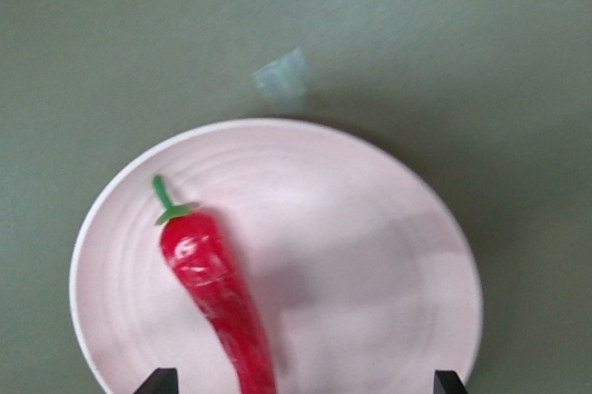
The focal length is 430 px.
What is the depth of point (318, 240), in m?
0.21
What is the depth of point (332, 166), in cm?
19.1
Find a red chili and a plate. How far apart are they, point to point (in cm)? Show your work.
Red chili: at (199, 256), depth: about 20.3 cm
Plate: at (357, 262), depth: about 21.3 cm
Gap across the image: about 7.5 cm
Depth gap = 21.3 - 20.3 = 1.0 cm
Distance = sqrt(gap across the image^2 + depth gap^2) = sqrt(7.5^2 + 1.0^2) = 7.6 cm
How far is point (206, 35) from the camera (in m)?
0.19
